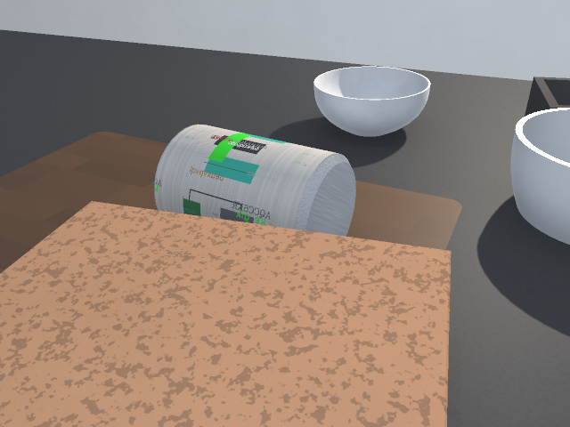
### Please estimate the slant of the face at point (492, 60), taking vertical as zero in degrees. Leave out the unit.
0

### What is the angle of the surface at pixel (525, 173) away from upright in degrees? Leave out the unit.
7

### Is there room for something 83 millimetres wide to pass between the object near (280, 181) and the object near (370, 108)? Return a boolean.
true

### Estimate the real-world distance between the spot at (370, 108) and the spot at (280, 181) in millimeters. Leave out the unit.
202

